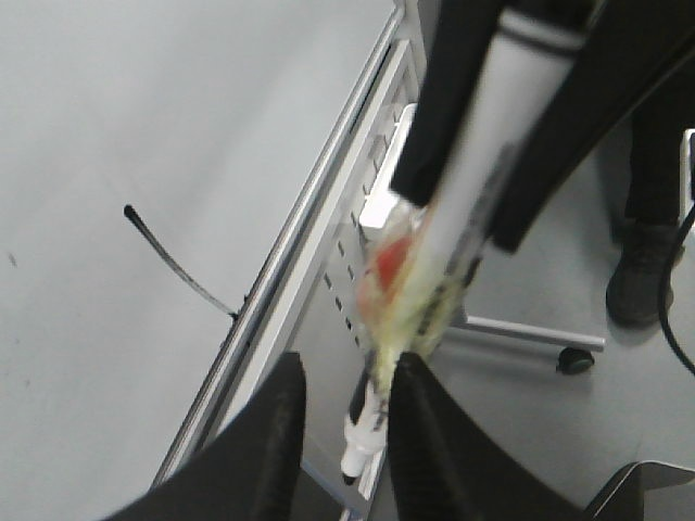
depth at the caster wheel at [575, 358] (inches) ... 46.1
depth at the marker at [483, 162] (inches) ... 4.0
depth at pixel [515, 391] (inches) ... 46.7
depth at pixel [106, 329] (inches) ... 10.9
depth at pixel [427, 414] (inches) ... 3.7
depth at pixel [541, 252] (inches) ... 55.0
